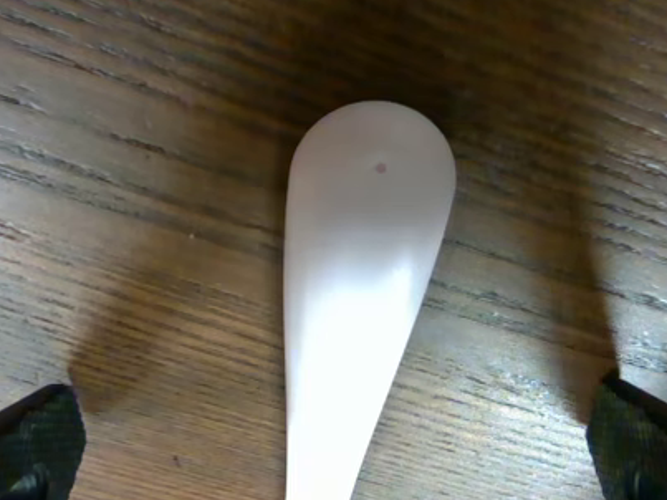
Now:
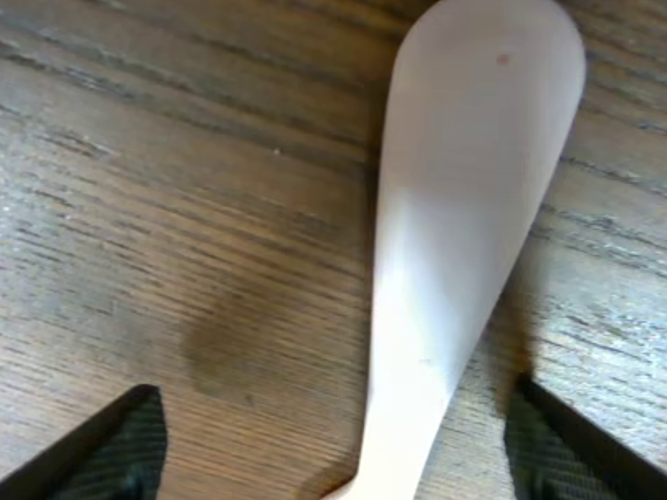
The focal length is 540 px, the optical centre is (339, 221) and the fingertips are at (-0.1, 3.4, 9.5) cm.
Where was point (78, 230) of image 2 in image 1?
[3, 307]
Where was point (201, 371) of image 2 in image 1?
[127, 435]
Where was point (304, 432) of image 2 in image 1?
[231, 490]
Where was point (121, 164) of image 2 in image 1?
[44, 247]
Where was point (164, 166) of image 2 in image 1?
[87, 248]
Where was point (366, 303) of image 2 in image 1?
[281, 367]
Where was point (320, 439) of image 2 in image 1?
[246, 496]
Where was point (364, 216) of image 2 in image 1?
[275, 291]
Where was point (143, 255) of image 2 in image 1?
[67, 329]
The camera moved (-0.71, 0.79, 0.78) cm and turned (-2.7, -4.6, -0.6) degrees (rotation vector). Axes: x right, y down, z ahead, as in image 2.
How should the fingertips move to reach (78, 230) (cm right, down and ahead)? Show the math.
Match in image 1: (3, 307)
Lens distortion: small
With the camera's turn undone = (3, 307) rotated by (2.7, 4.6, 0.6) degrees = (61, 275)
Parallax in y = 275 − 230 = 45 px
Pixels from centre = 275 − 221 = 54 px
Depth = (focal length × move down − pixels from centre × move ahead) / parallax = (540 × 0.79 − 54 × 0.78) / 45 = (426.6 − 42.12) / 45 = 384.48 / 45 = 8.5 cm
Right of the camera = (x − centre x) × depth / focal length = (78 − 339) × 8.5 / 540 = -4.1 cm
Down from the camera = (y − centre y) × depth / focal length = (230 − 221) × 8.5 / 540 = 0.1 cm
Offset = (right, down, depth) − fingertips = (-4.1, 0.1, 8.5) − (-0.1, 3.4, 9.5) = (-4.0, -3.3, -1.0) cm
Between the fingers? no
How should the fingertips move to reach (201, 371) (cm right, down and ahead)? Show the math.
Match in image 1: (127, 435)
Lens distortion: small
With the camera's turn undone = (127, 435) rotated by (2.7, 4.6, 0.6) degrees = (177, 399)
Parallax in y = 399 − 371 = 28 px
Pixels from centre = 399 − 221 = 178 px
Depth = (focal length × move down − pixels from centre × move ahead) / parallax = (540 × 0.79 − 178 × 0.78) / 28 = (426.6 − 138.84) / 28 = 287.76 / 28 = 10.3 cm
Right of the camera = (x − centre x) × depth / focal length = (201 − 339) × 10.3 / 540 = -2.6 cm
Down from the camera = (y − centre y) × depth / focal length = (371 − 221) × 10.3 / 540 = 2.9 cm
Offset = (right, down, depth) − fingertips = (-2.6, 2.9, 10.3) − (-0.1, 3.4, 9.5) = (-2.5, -0.5, 0.8) cm
Between the fingers? maybe
